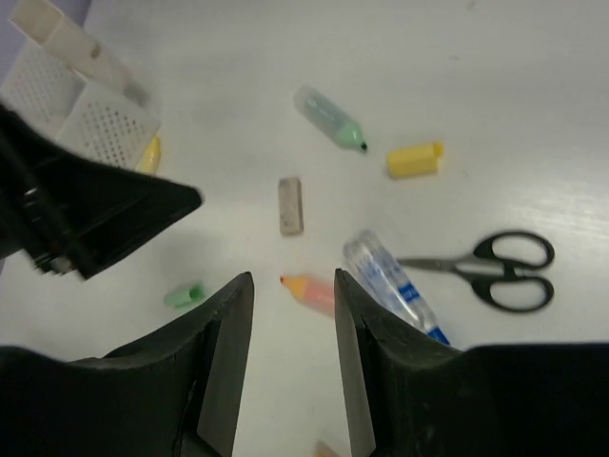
Input: In the real world, how wide is the yellow marker at x=420, y=159?
1) 9.5 centimeters
2) 4.7 centimeters
3) 2.3 centimeters
4) 1.1 centimeters
Output: 3
Input: What depth would a depth sensor at the camera report for the yellow marker at x=420, y=159?
1) 46.7 centimeters
2) 30.2 centimeters
3) 72.3 centimeters
4) 111.8 centimeters
Output: 2
Input: What is the real-world size of the yellow marker at x=420, y=159 at its longest?
1) 4.2 centimeters
2) 10.1 centimeters
3) 6.5 centimeters
Output: 1
Input: Estimate depth: the green eraser at x=186, y=295.
1) 38.9 centimeters
2) 83.4 centimeters
Output: 1
